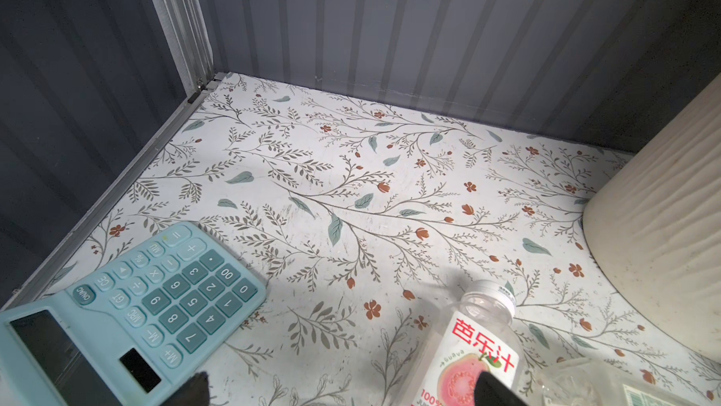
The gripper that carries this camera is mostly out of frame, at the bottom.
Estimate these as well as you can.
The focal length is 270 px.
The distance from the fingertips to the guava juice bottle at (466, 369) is one hundred thirty-one millimetres.
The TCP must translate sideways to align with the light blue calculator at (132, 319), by one hundred fifty-three millimetres left.
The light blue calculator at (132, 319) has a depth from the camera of two hundred millimetres.
